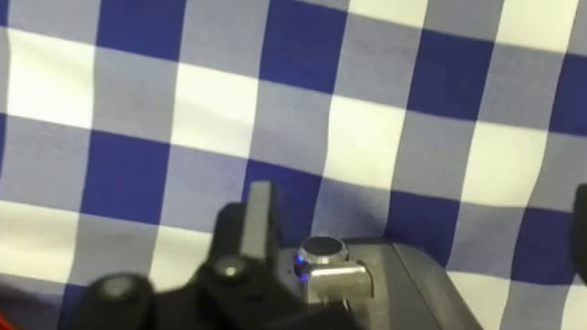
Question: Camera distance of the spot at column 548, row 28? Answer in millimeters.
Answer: Roughly 359 millimeters

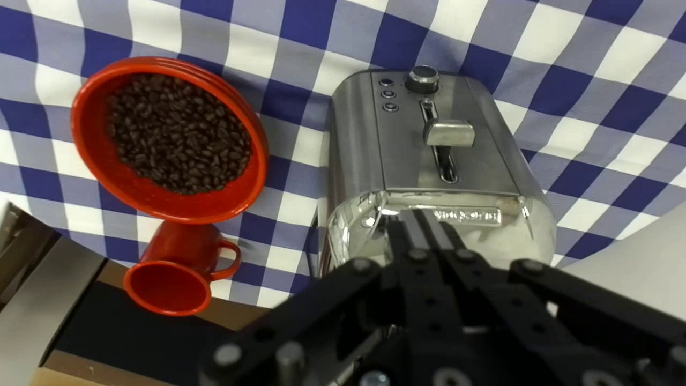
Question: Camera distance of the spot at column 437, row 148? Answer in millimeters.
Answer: Roughly 260 millimeters

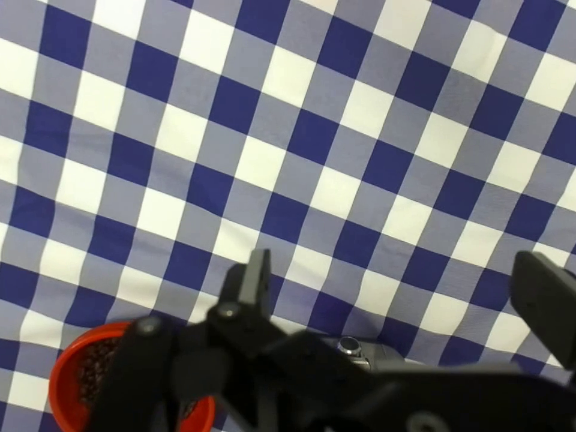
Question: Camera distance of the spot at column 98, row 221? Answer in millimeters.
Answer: Roughly 458 millimeters

